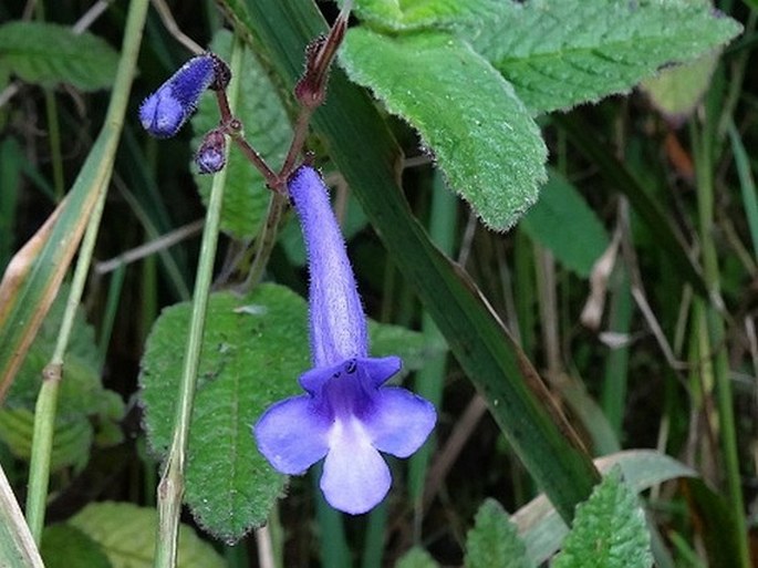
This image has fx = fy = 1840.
Estimate the thin green stalk near (53,382)'s real width, not how big it looks in the image. Use m. Use a full sentence. The thin green stalk near (53,382) measures 0.002 meters across.
Okay, and how long is the blue flower bud near (177,96) (m)? Use a full sentence. Judging from the image, the blue flower bud near (177,96) is about 0.012 meters long.
Is the green leaf near (228,400)'s width bigger than 0.04 meters? no
I'm about to grab the blue flower bud near (177,96). How wide is it (m)? Use a full sentence. Width-wise, the blue flower bud near (177,96) comes in at 0.005 meters.
